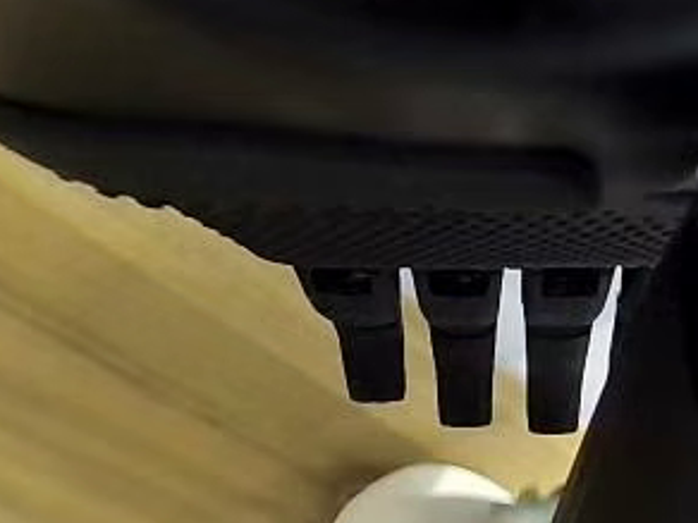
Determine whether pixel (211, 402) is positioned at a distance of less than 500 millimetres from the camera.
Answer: Yes
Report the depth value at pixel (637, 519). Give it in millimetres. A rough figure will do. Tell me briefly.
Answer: Pixel (637, 519) sits about 57 millimetres away.
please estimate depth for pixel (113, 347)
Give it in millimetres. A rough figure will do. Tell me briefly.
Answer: Pixel (113, 347) sits about 231 millimetres away.
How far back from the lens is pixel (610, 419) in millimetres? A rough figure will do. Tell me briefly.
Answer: About 62 millimetres from the camera.
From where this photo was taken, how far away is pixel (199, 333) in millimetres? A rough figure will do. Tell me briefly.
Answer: That's 257 millimetres.
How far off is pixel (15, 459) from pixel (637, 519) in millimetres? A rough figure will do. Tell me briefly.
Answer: About 159 millimetres.
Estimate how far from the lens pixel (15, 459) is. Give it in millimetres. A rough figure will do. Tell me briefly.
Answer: Depth: 180 millimetres.
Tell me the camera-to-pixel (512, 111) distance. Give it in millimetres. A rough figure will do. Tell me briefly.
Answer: That's 54 millimetres.
